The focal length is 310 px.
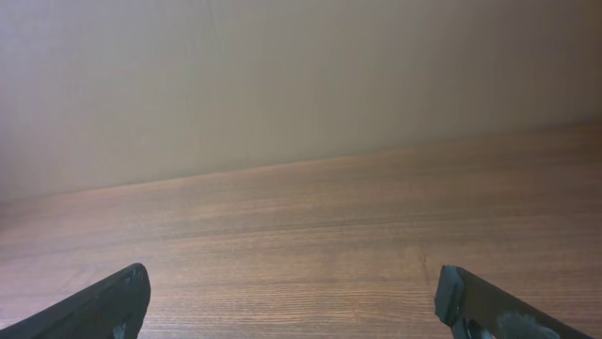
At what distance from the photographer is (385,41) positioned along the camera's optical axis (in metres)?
0.54

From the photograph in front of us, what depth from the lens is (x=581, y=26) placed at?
1.616ft

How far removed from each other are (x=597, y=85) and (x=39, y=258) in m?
1.00

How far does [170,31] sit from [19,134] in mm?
477

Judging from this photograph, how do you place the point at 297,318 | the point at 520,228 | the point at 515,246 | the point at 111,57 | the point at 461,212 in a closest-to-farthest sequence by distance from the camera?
the point at 297,318 → the point at 515,246 → the point at 520,228 → the point at 461,212 → the point at 111,57

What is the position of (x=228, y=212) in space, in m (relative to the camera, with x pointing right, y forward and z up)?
(-0.118, 0.513, -0.074)

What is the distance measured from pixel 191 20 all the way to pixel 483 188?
1.845 ft

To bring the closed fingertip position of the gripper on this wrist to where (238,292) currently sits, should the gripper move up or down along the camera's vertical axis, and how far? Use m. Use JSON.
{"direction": "down", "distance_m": 0.106}

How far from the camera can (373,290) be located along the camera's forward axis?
1.020 feet

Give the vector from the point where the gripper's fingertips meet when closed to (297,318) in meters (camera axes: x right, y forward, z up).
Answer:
(0.000, 0.204, -0.113)

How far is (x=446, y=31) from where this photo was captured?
518 millimetres

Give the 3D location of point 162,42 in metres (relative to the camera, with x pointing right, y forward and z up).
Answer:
(-0.260, 0.580, 0.240)

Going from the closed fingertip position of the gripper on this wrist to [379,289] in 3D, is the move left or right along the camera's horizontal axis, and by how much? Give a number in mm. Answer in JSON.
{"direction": "right", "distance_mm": 83}

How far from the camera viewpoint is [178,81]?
2.004ft

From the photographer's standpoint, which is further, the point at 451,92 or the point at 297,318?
the point at 451,92

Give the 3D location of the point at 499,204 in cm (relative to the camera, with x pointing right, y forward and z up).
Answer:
(26.0, 39.1, -4.7)

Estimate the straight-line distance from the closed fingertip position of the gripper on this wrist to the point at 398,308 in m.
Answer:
0.24

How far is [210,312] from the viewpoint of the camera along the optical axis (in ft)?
1.08

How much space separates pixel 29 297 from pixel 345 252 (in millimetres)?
436

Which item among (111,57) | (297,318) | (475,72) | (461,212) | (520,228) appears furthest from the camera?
(111,57)

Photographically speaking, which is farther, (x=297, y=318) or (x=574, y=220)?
(x=574, y=220)

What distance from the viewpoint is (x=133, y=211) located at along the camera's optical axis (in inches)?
23.30

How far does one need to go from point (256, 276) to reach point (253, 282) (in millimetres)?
10

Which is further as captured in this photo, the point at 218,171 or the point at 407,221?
the point at 218,171

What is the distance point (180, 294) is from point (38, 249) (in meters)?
0.36

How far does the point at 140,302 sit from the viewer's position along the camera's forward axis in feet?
0.29

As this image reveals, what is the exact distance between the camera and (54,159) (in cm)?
73.4
